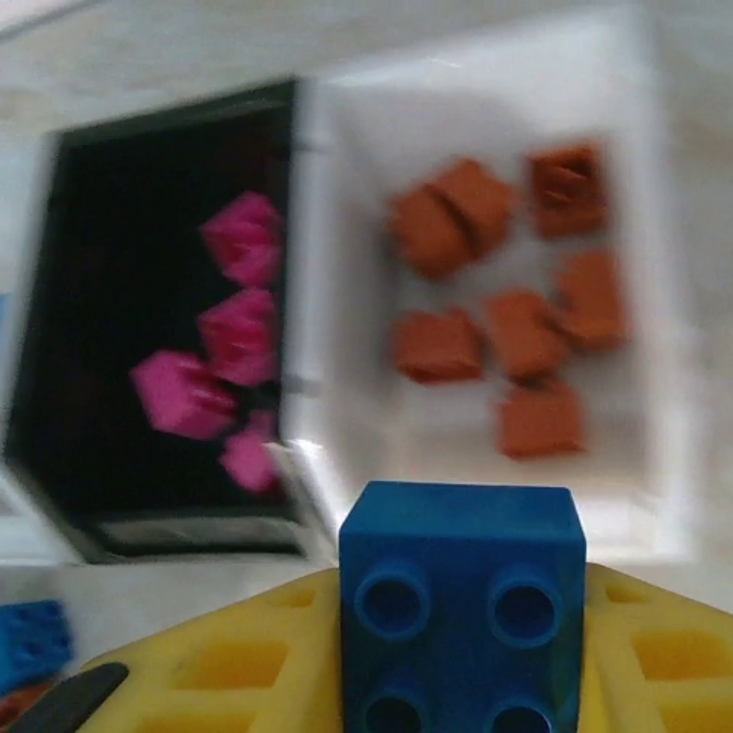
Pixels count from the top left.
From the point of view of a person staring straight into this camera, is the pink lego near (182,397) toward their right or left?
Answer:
right
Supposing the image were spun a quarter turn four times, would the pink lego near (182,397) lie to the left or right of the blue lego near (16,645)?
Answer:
right
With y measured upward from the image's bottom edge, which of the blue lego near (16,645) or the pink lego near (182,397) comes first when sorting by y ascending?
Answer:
the blue lego
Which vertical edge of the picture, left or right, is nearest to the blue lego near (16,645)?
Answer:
left
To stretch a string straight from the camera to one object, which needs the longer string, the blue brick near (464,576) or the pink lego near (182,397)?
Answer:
the pink lego
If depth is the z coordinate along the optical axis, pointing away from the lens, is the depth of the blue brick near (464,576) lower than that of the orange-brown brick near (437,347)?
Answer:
yes
